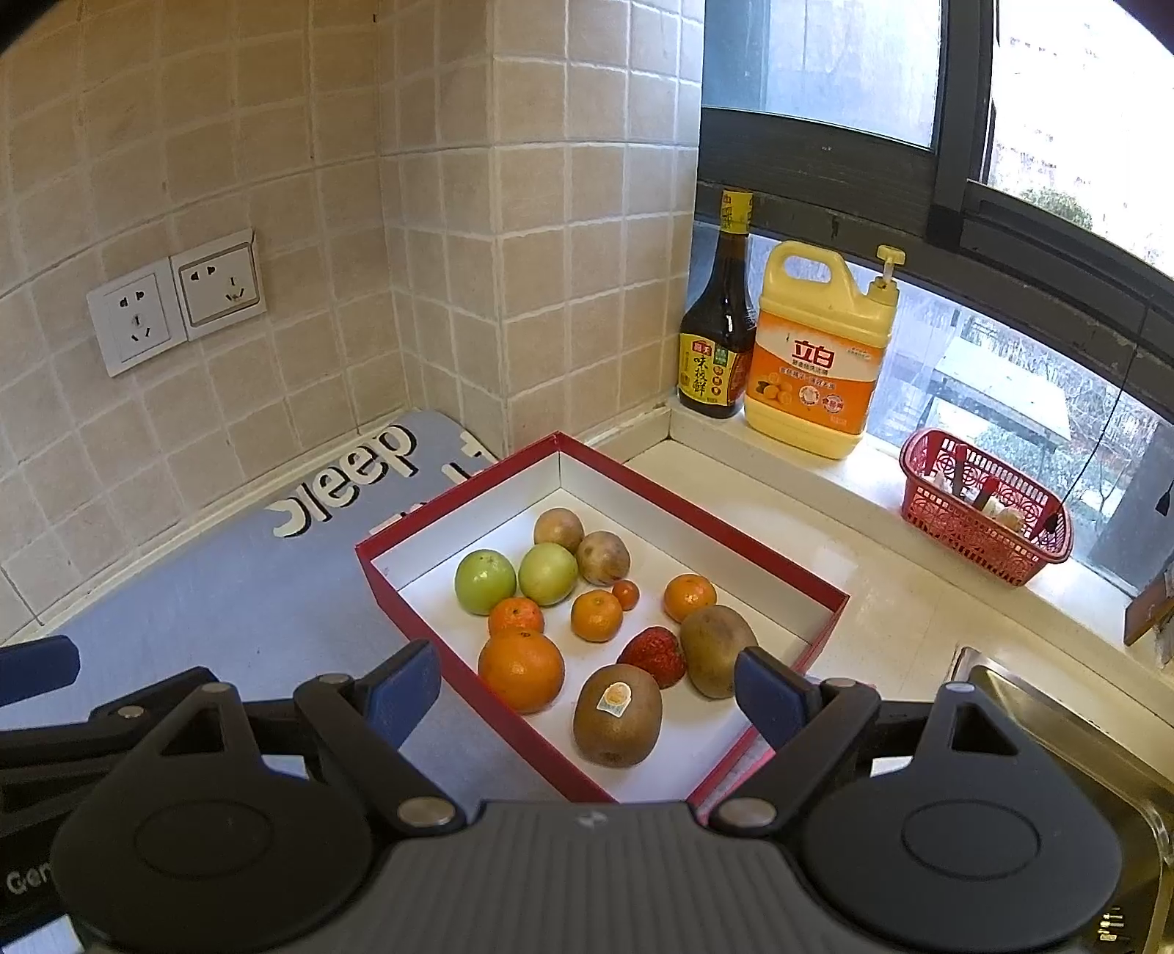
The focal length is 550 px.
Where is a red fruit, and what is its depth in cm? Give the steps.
Position in the image: (654, 650)
Endpoints: (632, 639), (685, 672)
Size in the image = √((685 - 632)² + (672 - 639)²) = 62 px
Physical size ≈ 4.5 cm
Depth = focal length · physical size / size in the image = 550 · 4.5 / 62 = 39.9 cm
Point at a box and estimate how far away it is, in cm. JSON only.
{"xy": [409, 561], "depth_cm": 45.9}
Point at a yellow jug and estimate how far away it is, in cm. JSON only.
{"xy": [821, 339], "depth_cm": 50.4}
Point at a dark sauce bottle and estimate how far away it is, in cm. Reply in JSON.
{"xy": [719, 326], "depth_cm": 57.9}
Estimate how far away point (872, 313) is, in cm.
46.5
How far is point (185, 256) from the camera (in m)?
0.366
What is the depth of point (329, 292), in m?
0.499
